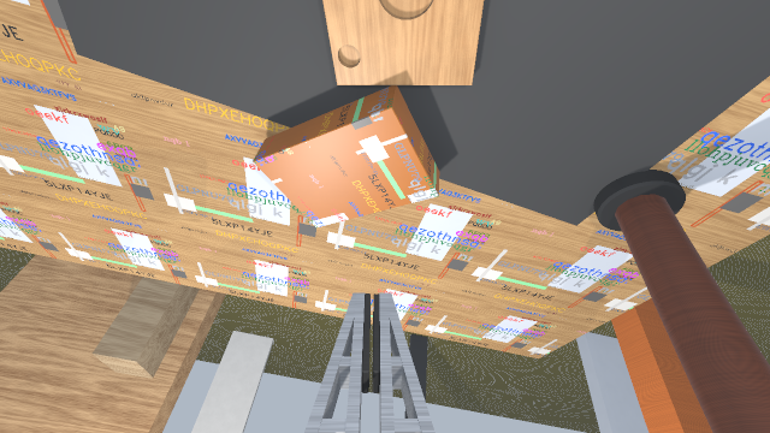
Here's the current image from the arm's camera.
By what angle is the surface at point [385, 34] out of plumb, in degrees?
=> Approx. 90 deg
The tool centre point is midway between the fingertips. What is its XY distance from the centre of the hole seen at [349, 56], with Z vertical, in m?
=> Approx. 0.079 metres
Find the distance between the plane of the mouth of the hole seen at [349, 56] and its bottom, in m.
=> Approx. 0.006 metres
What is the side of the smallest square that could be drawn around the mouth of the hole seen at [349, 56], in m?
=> Approx. 0.021 metres
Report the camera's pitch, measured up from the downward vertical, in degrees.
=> Approx. 49 deg
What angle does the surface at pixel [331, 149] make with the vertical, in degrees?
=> Approx. 90 deg
